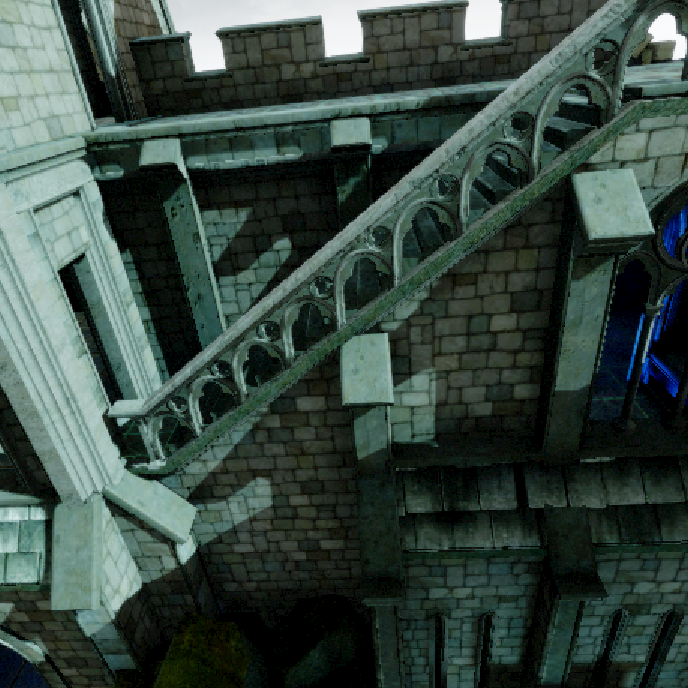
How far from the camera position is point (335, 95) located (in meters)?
11.2

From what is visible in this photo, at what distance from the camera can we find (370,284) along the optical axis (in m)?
7.57

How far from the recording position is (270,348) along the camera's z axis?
7612mm

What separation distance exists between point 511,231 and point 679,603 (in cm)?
786

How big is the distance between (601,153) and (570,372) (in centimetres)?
312

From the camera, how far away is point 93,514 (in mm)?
8116

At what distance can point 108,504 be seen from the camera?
858 cm

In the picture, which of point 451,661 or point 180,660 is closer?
point 180,660

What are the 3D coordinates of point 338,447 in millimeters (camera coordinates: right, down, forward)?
(-120, 1862, 8743)

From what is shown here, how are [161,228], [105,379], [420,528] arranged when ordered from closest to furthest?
[420,528] → [161,228] → [105,379]

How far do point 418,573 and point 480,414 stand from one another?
318 centimetres

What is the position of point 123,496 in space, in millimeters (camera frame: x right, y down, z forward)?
(-3908, 2695, 8457)

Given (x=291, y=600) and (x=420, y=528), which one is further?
(x=291, y=600)

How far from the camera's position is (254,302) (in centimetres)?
1007

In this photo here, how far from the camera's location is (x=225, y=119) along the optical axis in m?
7.95

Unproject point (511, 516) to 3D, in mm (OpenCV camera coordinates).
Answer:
(2807, 2883, 8219)

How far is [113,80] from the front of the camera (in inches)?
401

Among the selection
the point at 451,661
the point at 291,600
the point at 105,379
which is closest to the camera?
the point at 451,661

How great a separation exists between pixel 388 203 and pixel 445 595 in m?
7.34

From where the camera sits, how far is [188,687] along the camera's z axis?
27.5ft

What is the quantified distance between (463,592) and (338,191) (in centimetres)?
781

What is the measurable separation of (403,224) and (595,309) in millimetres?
2953
